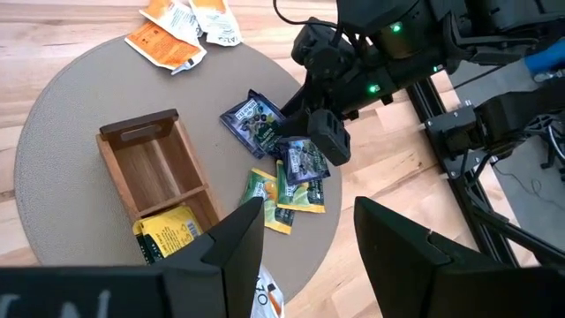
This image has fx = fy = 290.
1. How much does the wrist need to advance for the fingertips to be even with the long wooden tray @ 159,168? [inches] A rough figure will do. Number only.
8
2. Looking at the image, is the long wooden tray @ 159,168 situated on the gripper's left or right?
left
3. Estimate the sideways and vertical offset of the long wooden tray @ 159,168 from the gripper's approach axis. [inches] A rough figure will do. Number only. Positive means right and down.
[-6, 2]
